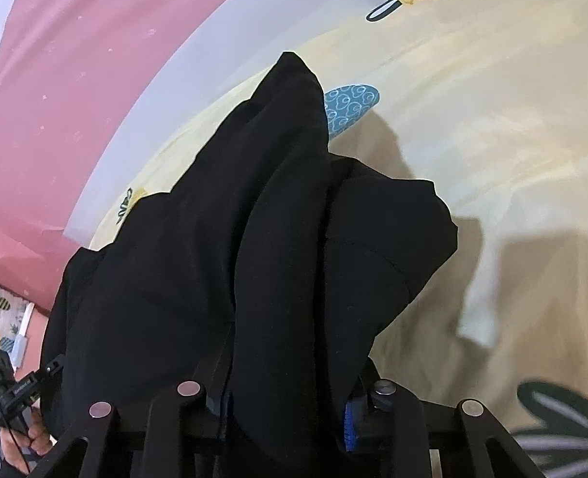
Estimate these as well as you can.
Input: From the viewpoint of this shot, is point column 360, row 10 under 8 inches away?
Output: no
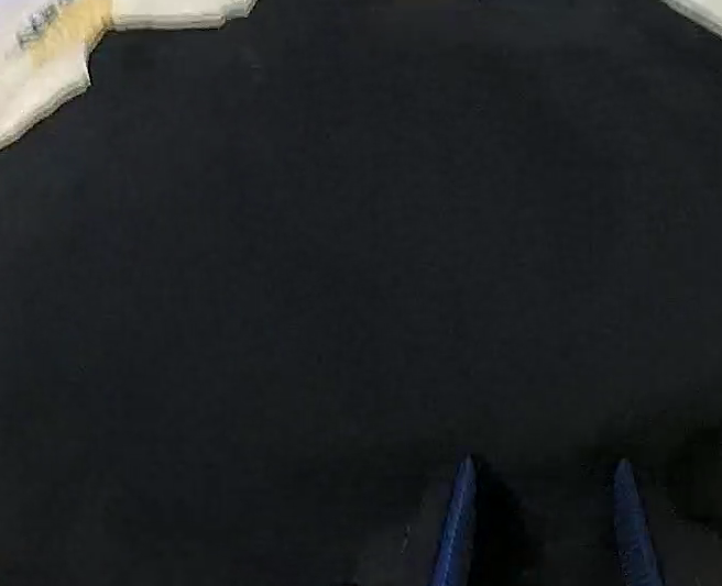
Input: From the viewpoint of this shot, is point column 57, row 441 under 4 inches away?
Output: no
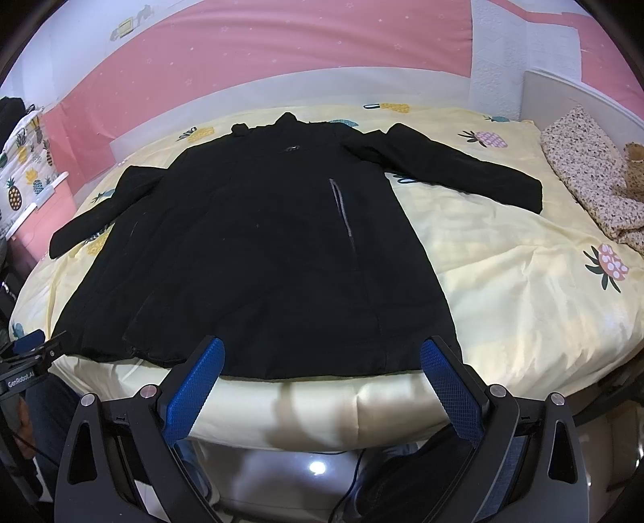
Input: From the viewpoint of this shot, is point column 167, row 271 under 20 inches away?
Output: yes
